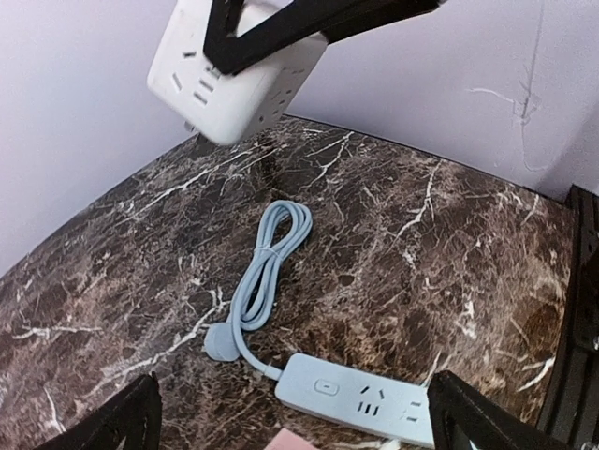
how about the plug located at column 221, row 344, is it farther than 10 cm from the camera Yep
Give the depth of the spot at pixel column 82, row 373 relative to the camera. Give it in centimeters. 27.6
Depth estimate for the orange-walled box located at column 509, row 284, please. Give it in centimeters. No orange-walled box in this image
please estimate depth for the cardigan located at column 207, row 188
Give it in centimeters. Not in this picture
